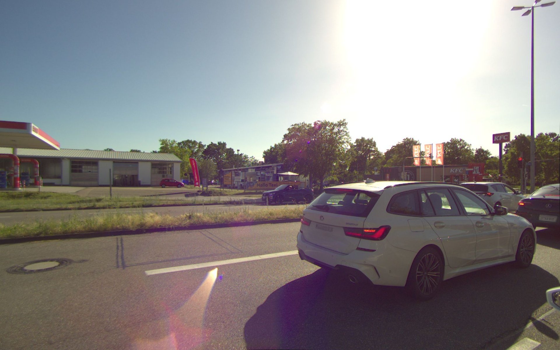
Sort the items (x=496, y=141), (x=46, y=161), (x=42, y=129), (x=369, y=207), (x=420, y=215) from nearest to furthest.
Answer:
(x=369, y=207) < (x=420, y=215) < (x=42, y=129) < (x=46, y=161) < (x=496, y=141)

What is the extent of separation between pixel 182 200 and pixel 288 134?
14.5 metres

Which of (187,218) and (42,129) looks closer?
(187,218)

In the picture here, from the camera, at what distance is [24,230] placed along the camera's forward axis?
6.65 metres

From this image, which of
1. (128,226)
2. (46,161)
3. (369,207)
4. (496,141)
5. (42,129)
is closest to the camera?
(369,207)

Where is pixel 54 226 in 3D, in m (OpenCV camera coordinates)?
(-5.56, 1.15, 7.02)

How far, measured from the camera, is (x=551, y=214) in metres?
7.54

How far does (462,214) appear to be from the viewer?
13.6 feet

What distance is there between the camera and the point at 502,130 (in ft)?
258

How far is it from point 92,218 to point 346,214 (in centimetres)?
741

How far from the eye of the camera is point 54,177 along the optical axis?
45.5 meters

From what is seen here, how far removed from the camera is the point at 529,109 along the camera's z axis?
21.8 meters

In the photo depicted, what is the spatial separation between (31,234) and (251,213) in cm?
565

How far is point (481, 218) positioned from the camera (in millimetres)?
4338

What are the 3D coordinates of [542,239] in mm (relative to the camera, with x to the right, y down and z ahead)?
(6576, 1522, 7264)

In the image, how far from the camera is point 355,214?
11.2ft

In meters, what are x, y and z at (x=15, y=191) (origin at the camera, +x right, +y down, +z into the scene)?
(-21.28, 1.08, 22.96)

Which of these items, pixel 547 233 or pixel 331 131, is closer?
pixel 547 233

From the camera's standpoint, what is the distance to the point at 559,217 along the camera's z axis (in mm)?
7318

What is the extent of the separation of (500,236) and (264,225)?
5.85 metres

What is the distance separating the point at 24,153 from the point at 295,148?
42.3 metres

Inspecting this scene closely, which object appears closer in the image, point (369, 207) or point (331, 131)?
point (369, 207)

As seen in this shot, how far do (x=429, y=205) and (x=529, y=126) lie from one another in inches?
976
